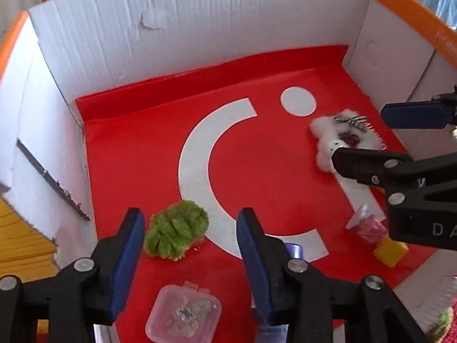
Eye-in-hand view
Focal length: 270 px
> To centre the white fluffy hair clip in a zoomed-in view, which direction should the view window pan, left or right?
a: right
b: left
a
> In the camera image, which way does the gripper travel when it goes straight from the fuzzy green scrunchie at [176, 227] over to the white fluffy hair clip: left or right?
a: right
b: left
a
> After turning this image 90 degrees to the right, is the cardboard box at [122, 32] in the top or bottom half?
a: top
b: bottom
a
